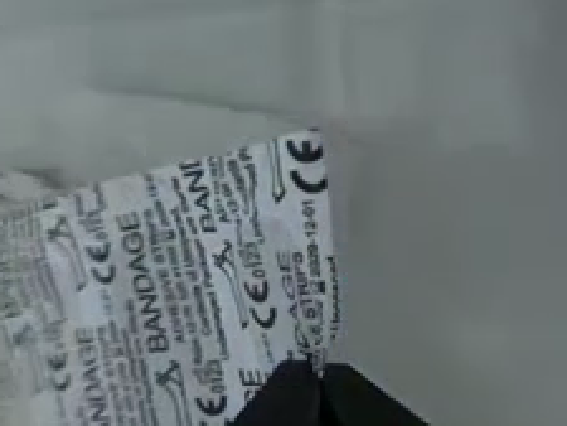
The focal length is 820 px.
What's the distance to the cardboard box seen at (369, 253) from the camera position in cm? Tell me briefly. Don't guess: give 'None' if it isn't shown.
None

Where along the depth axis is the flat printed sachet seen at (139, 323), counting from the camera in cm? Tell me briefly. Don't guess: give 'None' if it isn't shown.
12.9 centimetres, roughly.

